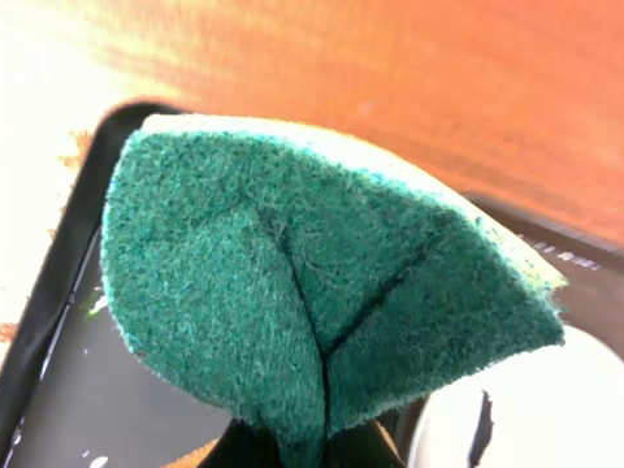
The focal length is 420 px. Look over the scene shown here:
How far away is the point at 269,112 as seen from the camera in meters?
0.27

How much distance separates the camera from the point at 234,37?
0.27m

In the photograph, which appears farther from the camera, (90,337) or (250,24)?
(250,24)

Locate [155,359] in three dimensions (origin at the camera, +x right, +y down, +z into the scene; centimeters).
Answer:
(-2.7, 2.1, 7.1)

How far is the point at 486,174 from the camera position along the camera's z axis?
0.31m

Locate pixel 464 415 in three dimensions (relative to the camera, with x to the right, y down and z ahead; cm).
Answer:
(9.7, 11.5, 26.7)

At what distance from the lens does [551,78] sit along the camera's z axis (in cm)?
33.7

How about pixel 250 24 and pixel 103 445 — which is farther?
pixel 250 24

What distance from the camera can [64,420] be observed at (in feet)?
0.69

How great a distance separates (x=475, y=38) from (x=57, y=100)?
293mm

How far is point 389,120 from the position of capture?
0.958ft

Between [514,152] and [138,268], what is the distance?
312 mm

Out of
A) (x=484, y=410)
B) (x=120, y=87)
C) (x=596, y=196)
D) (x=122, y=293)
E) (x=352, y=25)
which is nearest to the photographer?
(x=122, y=293)

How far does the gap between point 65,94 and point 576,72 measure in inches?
14.86

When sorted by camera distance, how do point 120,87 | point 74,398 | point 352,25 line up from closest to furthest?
point 74,398
point 120,87
point 352,25

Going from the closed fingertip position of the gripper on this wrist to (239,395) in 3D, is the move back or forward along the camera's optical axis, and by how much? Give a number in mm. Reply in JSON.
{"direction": "back", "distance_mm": 24}

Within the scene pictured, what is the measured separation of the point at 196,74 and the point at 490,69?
219 millimetres

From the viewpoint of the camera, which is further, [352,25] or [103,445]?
[352,25]

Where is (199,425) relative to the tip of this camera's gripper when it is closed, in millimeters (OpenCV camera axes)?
(-59, 70, 131)

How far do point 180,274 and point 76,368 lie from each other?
0.613ft

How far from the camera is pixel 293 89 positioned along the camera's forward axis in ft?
0.91

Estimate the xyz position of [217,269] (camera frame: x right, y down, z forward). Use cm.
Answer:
(-1.6, 0.6, 7.0)

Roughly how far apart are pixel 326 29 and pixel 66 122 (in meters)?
0.18

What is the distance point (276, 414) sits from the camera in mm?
69

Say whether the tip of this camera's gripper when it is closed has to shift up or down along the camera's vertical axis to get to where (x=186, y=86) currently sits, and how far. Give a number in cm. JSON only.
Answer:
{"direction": "up", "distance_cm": 12.5}

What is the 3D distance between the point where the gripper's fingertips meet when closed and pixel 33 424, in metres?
0.19

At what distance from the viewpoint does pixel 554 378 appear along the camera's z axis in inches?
11.28
